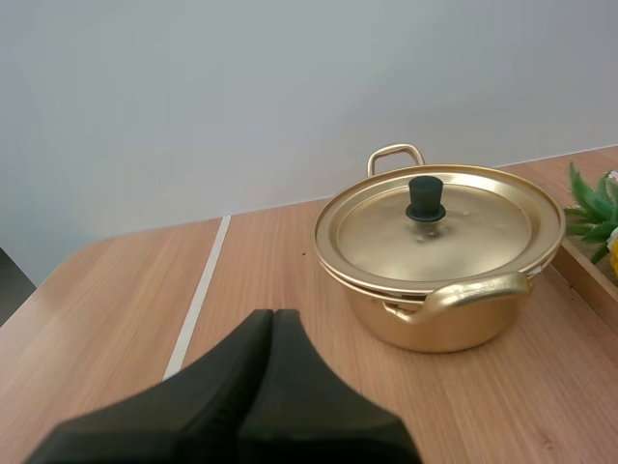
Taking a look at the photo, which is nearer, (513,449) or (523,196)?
(513,449)

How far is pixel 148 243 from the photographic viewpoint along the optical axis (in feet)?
1.586

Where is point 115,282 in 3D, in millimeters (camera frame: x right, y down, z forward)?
(-225, 58, 418)

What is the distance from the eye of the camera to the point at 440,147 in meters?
0.456

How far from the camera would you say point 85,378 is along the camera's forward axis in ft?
0.995

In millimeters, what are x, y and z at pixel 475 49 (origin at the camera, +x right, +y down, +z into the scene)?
(168, -191, 393)

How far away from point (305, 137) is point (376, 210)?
0.599 feet

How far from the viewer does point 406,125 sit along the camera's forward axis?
43.9cm

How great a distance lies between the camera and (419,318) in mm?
207

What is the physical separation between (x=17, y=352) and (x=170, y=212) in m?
0.224

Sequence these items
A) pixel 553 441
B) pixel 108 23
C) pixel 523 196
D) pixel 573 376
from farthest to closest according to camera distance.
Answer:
1. pixel 108 23
2. pixel 523 196
3. pixel 573 376
4. pixel 553 441

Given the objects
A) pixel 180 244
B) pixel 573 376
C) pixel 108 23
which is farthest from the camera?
pixel 180 244

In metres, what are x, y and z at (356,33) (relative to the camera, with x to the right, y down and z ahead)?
(0.042, -0.203, 0.382)

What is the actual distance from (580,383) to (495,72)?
1.062ft

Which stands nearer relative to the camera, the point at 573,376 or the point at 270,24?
the point at 573,376

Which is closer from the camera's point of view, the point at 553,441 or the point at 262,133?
the point at 553,441

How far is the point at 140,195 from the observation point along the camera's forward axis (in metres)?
0.487

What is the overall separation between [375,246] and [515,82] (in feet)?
0.966

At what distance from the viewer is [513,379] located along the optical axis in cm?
23.3

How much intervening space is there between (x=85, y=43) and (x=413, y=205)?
0.372 metres

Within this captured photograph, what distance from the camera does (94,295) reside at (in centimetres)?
40.5

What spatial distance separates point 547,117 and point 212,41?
0.386m

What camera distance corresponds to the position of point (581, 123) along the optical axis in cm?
44.1
